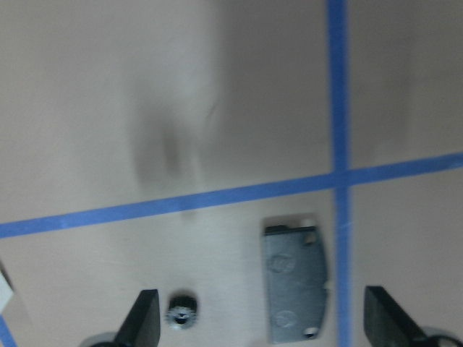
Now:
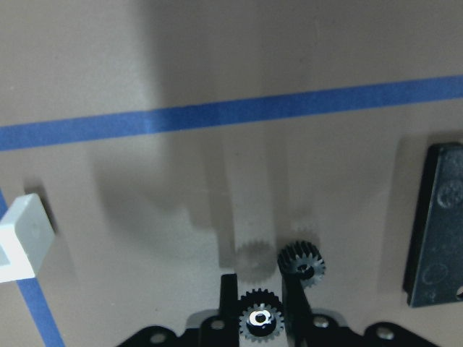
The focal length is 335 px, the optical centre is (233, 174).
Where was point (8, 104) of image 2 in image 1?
out of view
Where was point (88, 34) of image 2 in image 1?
out of view
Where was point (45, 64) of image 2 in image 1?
out of view
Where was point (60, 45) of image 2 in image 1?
out of view
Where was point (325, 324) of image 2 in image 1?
on the gripper
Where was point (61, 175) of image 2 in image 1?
out of view
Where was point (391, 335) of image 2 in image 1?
on the gripper
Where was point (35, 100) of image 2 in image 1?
out of view
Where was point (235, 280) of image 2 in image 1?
on the gripper
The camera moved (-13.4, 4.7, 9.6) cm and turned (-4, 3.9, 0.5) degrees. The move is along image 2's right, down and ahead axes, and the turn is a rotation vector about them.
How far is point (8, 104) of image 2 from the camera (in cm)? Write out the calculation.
In image 1: out of view, so can't triangulate
Depth ≈ 12.9 cm
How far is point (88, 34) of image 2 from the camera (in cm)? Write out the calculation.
In image 1: out of view, so can't triangulate
Depth ≈ 12.2 cm
